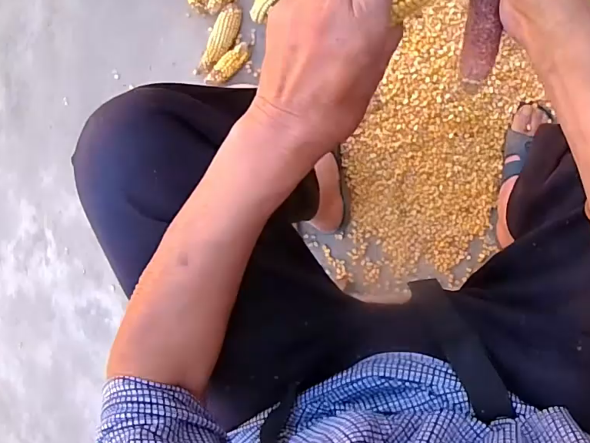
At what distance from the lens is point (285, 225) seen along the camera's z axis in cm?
47.2

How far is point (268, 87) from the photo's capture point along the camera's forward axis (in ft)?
0.91

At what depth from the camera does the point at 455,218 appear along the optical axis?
75.6 cm

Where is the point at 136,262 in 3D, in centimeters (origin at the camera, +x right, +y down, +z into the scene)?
(-12.4, 3.3, 35.2)

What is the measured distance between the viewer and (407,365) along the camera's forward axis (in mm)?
375

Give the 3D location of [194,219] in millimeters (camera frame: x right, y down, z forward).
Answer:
(-65, 0, 302)

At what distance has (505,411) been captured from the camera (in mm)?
336

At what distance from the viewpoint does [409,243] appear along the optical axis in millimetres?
789

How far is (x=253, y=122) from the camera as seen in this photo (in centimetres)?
28.7

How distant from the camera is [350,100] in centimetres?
25.9

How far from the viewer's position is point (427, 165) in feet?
2.42
